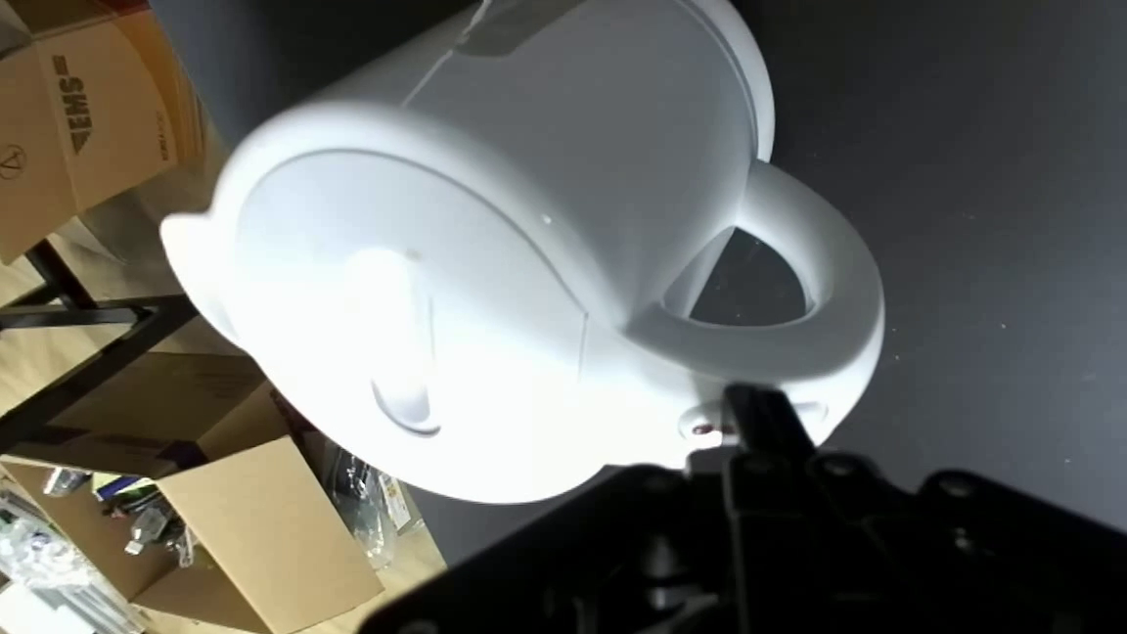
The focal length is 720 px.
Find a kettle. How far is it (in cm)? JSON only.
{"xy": [597, 128], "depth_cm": 17.7}
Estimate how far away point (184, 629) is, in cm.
314.6
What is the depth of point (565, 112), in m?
0.173
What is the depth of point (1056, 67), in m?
0.259
